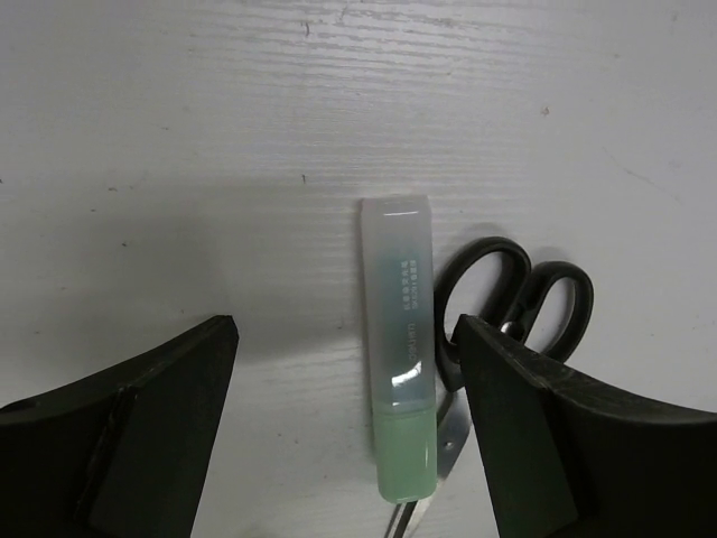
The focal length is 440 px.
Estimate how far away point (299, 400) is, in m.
0.17
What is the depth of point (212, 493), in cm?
17.2
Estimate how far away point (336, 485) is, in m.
0.18
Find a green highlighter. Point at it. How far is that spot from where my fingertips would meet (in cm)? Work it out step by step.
Where the fingertips would meet: at (344, 323), depth: about 14.9 cm
Green highlighter: at (397, 221), depth: about 14.9 cm
Ahead = object depth - fingertip depth = 14.9 - 14.9 = 0.0 cm
Right of the fingertips: about 1.8 cm
Down from the fingertips: about -3.4 cm
Straight-line distance = sqrt(ahead^2 + right^2 + down^2) = sqrt(0.0^2 + 1.8^2 + (-3.4)^2) = 3.8 cm
